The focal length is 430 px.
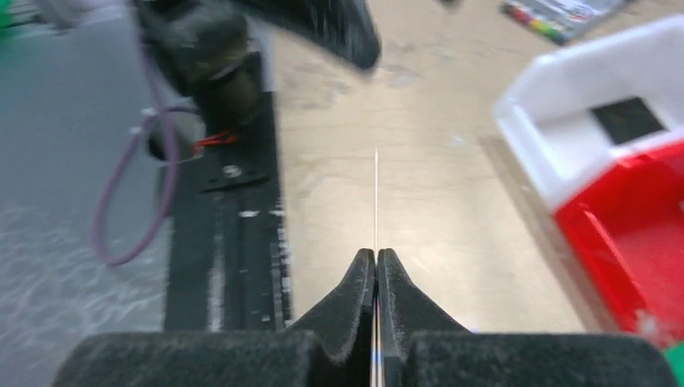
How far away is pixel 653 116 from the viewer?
386 millimetres

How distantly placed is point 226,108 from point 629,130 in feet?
1.299

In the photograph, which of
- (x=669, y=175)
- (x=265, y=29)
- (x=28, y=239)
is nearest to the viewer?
(x=669, y=175)

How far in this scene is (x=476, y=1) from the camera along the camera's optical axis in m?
0.540

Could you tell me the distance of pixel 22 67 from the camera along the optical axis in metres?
0.631

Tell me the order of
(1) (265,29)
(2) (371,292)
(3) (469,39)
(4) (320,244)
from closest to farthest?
(2) (371,292), (4) (320,244), (3) (469,39), (1) (265,29)

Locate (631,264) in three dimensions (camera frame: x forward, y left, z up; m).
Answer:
(0.317, -0.230, -0.056)

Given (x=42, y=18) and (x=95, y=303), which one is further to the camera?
(x=42, y=18)

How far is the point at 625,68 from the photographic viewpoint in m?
0.380

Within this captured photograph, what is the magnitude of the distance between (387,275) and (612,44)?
36.2 centimetres

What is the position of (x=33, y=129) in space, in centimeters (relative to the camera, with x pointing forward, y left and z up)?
(55.1, 37.1, 7.6)

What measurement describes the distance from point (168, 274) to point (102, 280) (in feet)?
0.211

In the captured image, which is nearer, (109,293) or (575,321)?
(575,321)

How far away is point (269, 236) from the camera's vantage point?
40.2cm

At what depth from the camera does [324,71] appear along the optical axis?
52.0cm

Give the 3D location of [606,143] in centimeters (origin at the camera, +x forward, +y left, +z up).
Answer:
(38.7, -25.2, 4.8)

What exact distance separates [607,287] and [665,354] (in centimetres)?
5.4

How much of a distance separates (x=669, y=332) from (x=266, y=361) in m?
0.362

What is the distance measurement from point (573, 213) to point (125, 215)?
1.358 ft

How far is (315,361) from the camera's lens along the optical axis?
0.036m

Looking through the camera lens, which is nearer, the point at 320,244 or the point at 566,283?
the point at 566,283

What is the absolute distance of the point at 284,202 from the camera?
1.393 feet

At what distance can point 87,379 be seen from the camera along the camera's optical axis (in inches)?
1.31
